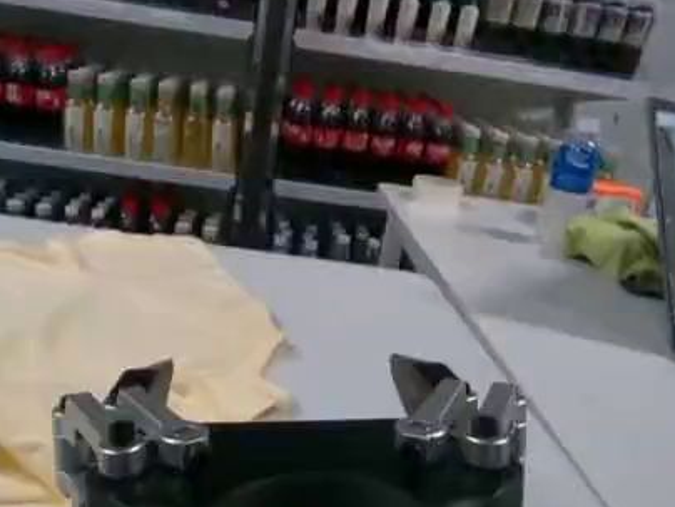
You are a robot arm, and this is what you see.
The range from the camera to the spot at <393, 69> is 160.7 centimetres.
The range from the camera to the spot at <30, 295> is 43.7 centimetres.
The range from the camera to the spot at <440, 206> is 111.6 centimetres.
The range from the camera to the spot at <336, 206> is 162.3 centimetres.
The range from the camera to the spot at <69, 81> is 127.4 centimetres.
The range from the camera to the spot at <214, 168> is 136.5 centimetres.
